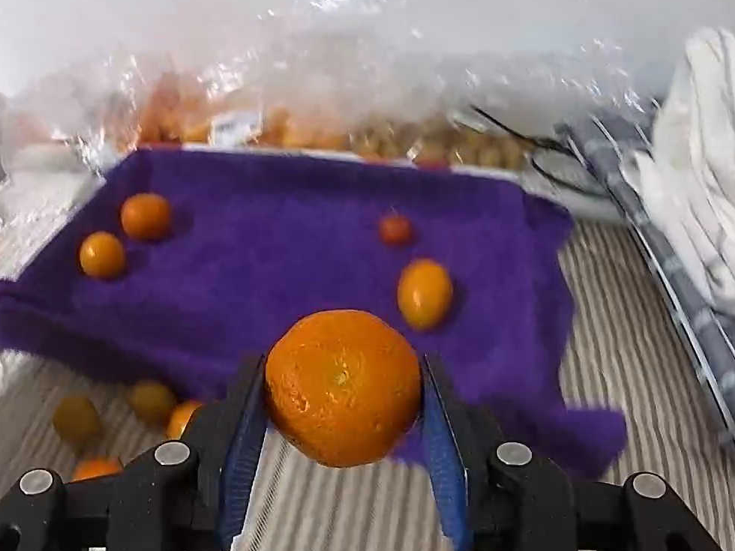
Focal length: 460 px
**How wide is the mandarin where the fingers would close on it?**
37 millimetres

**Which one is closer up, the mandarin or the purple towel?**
the mandarin

